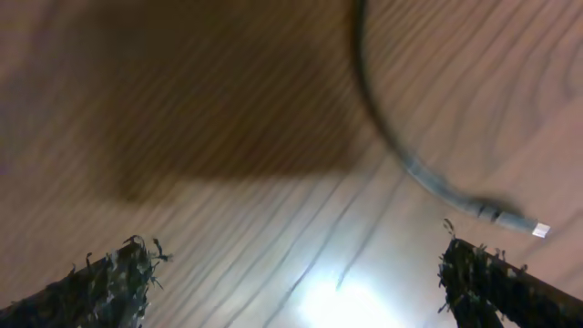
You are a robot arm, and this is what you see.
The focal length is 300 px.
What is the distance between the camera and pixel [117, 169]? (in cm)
12.9 cm
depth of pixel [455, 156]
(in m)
0.143 m
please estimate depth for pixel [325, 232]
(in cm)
14.1 cm
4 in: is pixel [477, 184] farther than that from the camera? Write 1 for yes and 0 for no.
1
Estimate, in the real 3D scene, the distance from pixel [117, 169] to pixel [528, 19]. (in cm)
20.3 cm
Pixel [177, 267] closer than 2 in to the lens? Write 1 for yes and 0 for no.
0
